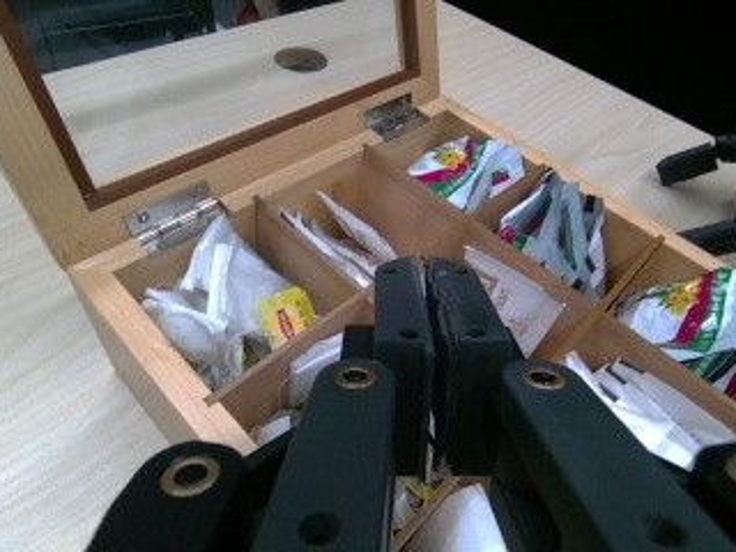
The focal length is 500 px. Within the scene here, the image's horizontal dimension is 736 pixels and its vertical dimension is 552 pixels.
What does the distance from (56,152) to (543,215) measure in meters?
0.210

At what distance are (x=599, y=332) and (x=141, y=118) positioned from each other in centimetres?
20.7

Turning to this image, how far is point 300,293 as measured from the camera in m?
0.215

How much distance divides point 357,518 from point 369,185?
0.232 meters

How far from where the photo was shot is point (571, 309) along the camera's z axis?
0.697 feet

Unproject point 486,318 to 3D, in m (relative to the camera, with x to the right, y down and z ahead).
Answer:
(0.021, 0.007, 0.086)

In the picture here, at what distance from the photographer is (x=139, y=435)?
22.6 cm

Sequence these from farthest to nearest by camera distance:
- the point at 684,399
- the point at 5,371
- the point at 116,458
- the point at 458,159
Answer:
1. the point at 458,159
2. the point at 5,371
3. the point at 116,458
4. the point at 684,399

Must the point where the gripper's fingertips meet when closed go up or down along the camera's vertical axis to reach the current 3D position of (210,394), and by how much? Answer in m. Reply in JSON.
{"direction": "down", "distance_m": 0.031}

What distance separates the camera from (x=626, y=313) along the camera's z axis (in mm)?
238

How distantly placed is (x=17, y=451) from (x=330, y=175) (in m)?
0.186

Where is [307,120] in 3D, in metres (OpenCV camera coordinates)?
(-0.030, -0.077, 0.249)

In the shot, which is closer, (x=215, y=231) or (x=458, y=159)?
(x=215, y=231)

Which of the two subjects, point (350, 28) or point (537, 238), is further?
point (350, 28)

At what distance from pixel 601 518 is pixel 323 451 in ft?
0.099

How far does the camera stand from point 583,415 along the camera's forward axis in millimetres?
65

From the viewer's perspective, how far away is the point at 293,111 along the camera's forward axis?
0.248 meters

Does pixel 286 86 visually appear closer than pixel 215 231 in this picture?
No

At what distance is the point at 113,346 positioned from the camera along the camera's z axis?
199 mm

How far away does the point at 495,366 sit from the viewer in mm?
80

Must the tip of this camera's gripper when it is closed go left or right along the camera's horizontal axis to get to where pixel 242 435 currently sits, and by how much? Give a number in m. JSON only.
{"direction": "left", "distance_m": 0.051}

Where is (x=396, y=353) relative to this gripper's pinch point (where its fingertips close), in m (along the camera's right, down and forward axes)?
(-0.008, 0.005, -0.032)

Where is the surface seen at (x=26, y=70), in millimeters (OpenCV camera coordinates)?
(-111, -67, 164)

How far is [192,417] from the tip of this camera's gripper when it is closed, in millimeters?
89

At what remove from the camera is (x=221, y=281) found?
0.635 feet

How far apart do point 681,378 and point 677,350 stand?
0.058 feet

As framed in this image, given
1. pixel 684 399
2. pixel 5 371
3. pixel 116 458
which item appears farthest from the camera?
pixel 5 371
